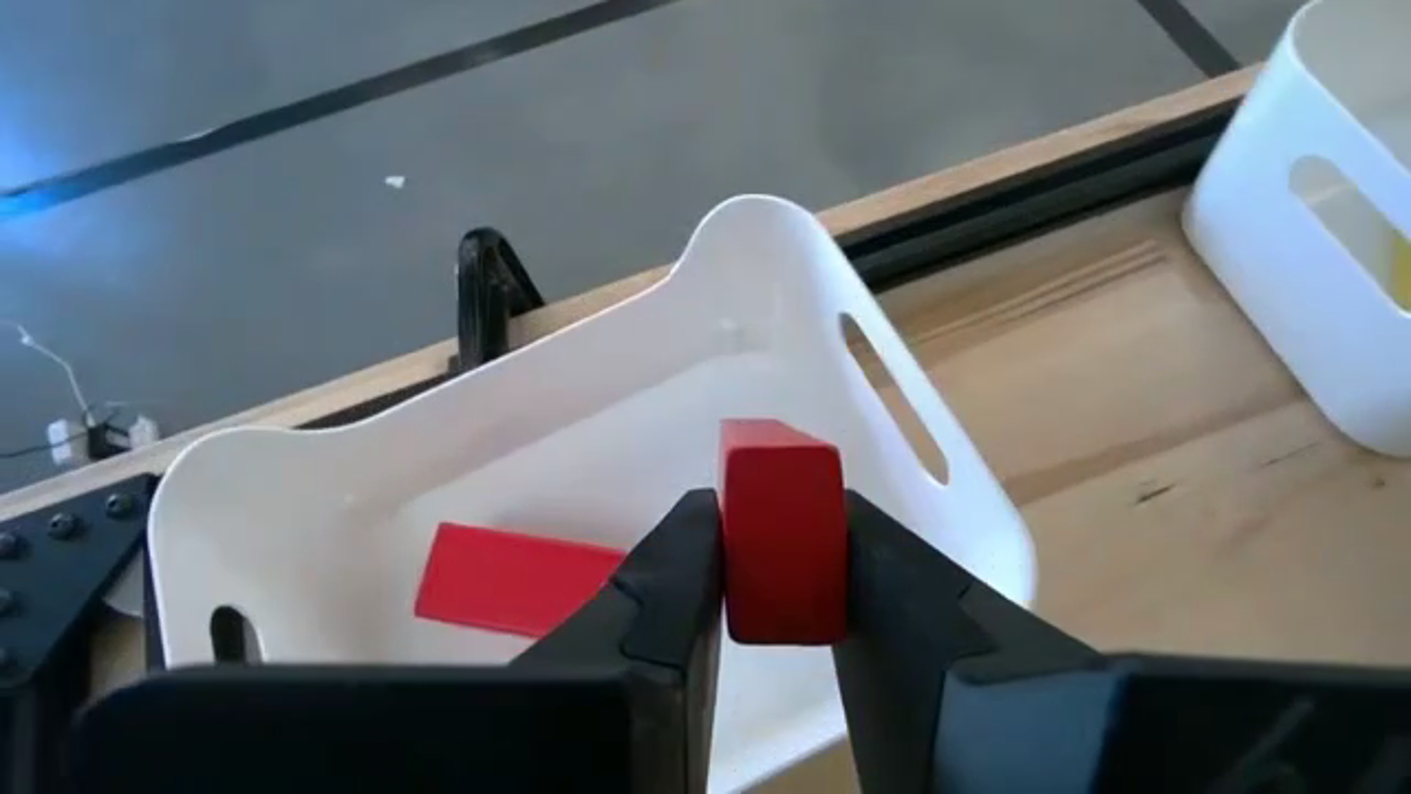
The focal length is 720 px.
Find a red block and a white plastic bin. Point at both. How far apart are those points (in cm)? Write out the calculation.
Red block: pixel (781, 470), depth ≈ 9.2 cm
White plastic bin: pixel (561, 442), depth ≈ 27.1 cm
Difference across the image ≈ 6.6 cm
Depth difference = 27.1 - 9.2 = 17.9 cm
Distance = √(difference across the image² + depth difference²) = √(6.6² + 17.9²) = 19.1 cm
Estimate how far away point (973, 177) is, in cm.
29.0
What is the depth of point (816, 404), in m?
0.266
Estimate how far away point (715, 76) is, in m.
1.569
